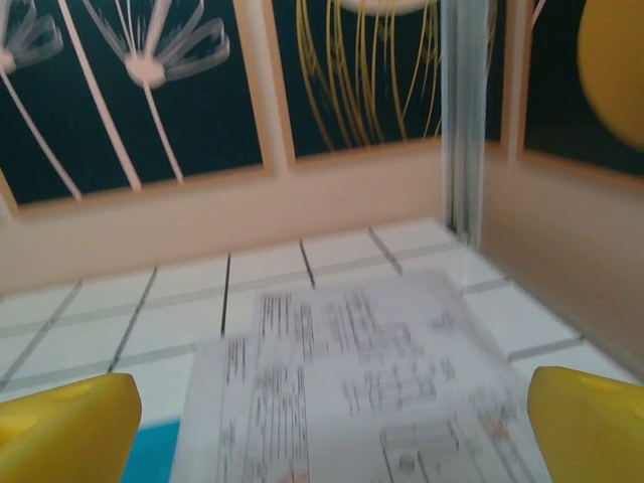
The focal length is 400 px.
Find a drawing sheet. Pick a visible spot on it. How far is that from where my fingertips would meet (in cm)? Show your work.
Where the fingertips would meet: pixel (330, 392), depth ≈ 9.3 cm
Drawing sheet: pixel (367, 382), depth ≈ 30.2 cm
Ahead = object depth - fingertip depth = 30.2 - 9.3 = 20.9 cm
Right of the fingertips ≈ 3.3 cm
Down from the fingertips ≈ 7.0 cm
Total distance = √(ahead² + right² + down²) = √(20.9² + 3.3² + 7.0²) = 22.3 cm
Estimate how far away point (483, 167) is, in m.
0.529
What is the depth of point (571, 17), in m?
0.360
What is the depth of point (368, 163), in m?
0.548
